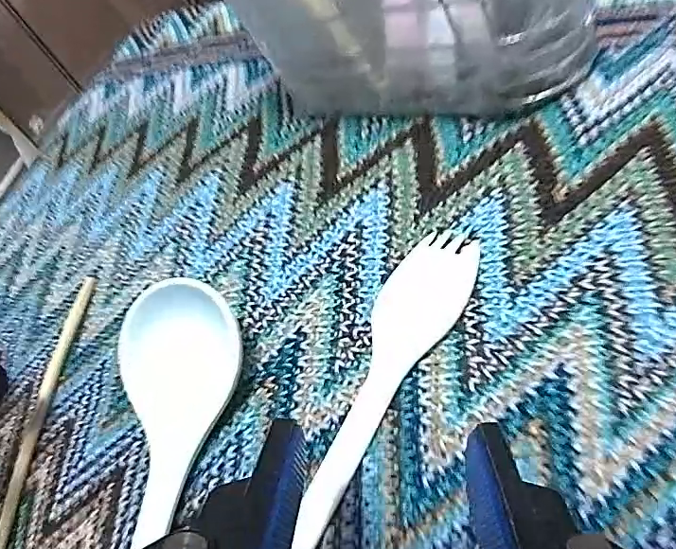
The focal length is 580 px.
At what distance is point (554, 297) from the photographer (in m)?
0.159

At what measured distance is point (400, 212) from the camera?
0.660 feet

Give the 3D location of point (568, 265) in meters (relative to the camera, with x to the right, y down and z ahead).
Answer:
(0.067, -0.003, 0.162)

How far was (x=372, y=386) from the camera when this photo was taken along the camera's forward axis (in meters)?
0.167

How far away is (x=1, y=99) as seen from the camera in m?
0.717

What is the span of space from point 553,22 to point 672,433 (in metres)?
0.136

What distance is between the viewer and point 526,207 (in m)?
0.180

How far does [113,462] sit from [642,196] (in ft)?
0.669

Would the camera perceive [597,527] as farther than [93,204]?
No

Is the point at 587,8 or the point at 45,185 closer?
the point at 587,8

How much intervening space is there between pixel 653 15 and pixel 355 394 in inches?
7.71

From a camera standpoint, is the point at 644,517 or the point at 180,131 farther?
the point at 180,131

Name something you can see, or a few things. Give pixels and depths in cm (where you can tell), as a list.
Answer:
- white spork [404,323]: 17.3 cm
- clear divided holder [418,20]
- pale blue spoon [179,346]: 19.0 cm

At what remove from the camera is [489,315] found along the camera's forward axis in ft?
0.541

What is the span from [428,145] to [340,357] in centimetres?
8.8

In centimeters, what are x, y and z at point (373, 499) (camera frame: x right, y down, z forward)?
(0.9, 6.1, 15.0)

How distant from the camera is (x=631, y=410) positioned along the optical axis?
132mm

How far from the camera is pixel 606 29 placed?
211mm
